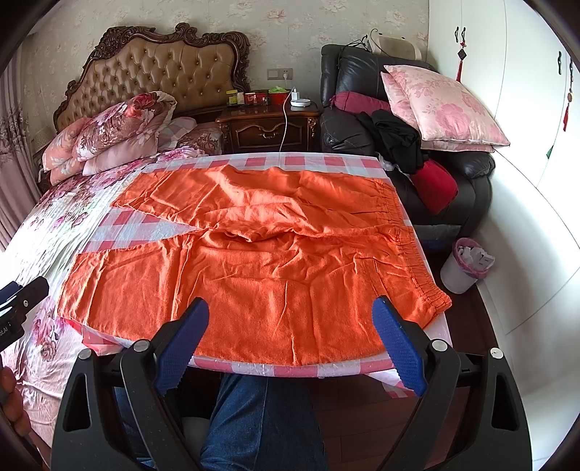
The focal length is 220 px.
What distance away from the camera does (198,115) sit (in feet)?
4.274

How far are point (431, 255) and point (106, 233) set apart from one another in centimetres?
142.1

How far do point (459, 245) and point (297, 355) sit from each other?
1.038m

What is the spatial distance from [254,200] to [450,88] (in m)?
1.052

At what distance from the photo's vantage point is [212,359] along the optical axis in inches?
10.30

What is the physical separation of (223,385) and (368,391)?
2.103 ft

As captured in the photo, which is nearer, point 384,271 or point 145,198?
point 384,271

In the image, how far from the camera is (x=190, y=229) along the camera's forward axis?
1.409ft

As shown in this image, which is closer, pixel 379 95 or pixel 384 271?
pixel 384 271

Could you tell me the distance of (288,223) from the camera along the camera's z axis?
39.7 centimetres

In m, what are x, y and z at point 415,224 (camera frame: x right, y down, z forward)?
(0.548, -0.071, 0.879)

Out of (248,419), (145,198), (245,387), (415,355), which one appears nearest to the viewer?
(415,355)

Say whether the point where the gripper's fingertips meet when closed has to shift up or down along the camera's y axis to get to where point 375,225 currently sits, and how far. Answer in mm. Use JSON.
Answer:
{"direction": "up", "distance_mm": 67}

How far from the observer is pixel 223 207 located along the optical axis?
18.26 inches

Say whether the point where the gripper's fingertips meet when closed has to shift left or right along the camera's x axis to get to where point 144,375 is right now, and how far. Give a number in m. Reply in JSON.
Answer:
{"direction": "left", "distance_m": 0.051}

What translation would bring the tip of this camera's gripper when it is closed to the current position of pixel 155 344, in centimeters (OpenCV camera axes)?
(-5.5, 0.5, -5.9)

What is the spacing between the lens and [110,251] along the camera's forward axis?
384 mm

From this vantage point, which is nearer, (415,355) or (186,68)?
(415,355)

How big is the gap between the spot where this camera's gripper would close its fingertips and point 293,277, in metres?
0.212

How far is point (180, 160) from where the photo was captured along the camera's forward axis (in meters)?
0.660

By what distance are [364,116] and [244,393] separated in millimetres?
1085

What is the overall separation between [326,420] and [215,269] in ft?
2.377

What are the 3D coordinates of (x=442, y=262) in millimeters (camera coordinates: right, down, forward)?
(840, 122, 1036)

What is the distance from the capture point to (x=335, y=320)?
0.294 meters

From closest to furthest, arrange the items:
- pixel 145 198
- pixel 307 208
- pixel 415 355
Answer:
pixel 415 355 < pixel 307 208 < pixel 145 198

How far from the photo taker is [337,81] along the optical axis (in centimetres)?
104.1

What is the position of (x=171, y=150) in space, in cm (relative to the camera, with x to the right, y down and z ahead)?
(-67.4, -50.9, 105.1)
